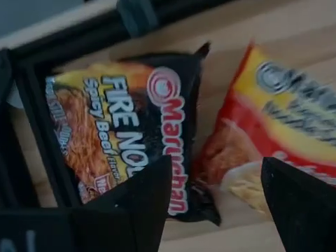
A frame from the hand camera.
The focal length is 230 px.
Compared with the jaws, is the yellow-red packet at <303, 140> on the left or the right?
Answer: The yellow-red packet at <303, 140>? right.
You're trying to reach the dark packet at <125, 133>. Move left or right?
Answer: Should be left.
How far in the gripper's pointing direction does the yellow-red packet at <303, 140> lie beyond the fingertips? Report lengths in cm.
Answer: Roughly 3.6 cm.
